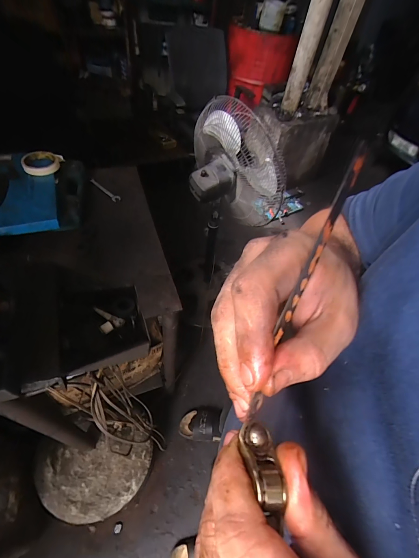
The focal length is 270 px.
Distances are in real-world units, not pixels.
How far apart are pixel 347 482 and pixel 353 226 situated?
24.4 centimetres

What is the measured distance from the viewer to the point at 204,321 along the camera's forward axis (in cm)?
151.1

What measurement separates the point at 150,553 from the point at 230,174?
1.408m

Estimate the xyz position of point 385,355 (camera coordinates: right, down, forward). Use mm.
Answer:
(129, 57, 203)

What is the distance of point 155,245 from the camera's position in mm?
772

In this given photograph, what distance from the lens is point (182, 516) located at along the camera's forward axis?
106.0 centimetres

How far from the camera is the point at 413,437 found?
171 mm

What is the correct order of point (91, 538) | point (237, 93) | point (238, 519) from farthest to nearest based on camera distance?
point (237, 93) → point (91, 538) → point (238, 519)

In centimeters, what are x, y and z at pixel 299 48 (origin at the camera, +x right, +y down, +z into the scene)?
(52.6, -135.9, 161.6)

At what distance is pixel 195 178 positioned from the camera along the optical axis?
98.0cm

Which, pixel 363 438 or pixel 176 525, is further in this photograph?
pixel 176 525

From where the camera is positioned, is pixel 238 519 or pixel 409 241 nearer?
pixel 238 519

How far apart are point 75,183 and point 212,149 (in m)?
0.503

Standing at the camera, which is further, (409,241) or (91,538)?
(91,538)

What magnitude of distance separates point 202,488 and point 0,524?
684 mm

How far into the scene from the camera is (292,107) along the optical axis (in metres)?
1.917

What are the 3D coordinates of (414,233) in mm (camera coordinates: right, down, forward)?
(165, -37, 221)

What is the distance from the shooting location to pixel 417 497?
16.0cm

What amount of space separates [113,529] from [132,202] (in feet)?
3.861

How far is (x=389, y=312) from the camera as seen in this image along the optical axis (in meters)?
0.210

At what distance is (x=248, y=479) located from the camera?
114 mm

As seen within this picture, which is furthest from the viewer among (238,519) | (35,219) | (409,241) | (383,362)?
(35,219)

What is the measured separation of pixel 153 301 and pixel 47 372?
0.378m
